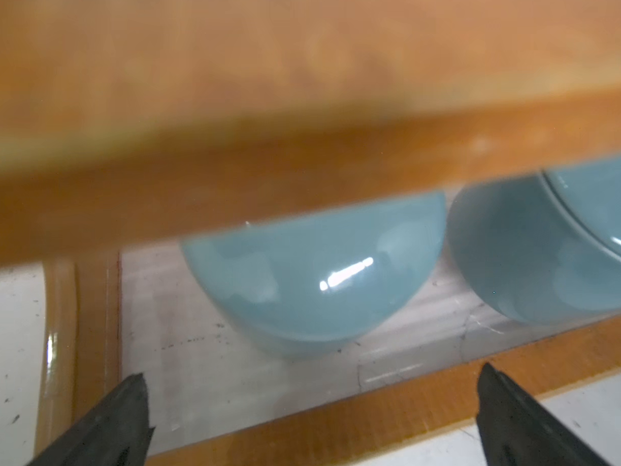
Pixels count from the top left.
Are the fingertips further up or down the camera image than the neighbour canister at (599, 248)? down
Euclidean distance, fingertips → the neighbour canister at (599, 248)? approx 9 cm
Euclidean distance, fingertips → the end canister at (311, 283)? approx 4 cm
